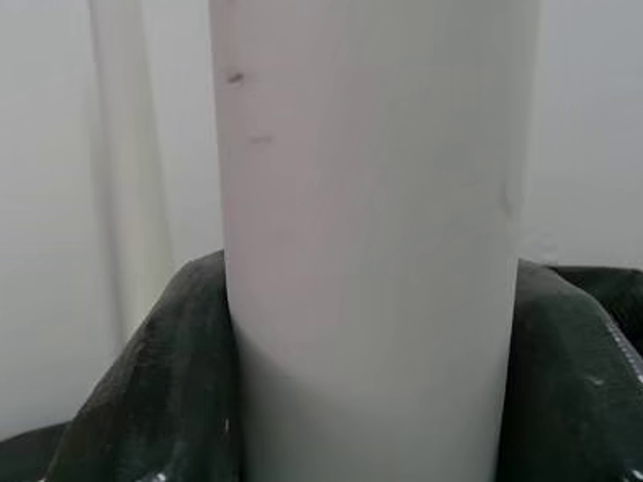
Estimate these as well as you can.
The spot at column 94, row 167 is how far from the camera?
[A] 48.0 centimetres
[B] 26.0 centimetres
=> [A]
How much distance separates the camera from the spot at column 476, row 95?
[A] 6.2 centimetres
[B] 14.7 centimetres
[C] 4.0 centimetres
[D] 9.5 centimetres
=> [A]
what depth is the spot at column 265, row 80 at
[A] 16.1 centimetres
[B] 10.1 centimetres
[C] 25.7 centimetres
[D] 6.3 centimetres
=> [D]
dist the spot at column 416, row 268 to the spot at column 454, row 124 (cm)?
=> 1.4 centimetres
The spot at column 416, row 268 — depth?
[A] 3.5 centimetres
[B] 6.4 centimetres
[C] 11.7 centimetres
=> [B]
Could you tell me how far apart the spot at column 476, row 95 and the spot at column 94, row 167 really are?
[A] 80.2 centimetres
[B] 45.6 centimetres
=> [B]
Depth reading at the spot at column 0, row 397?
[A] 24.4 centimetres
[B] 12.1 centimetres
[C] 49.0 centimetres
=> [C]
